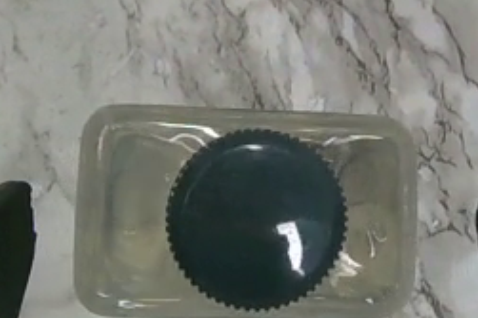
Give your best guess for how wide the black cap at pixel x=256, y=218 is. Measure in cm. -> About 3.4 cm
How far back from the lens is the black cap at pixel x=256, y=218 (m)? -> About 0.142 m
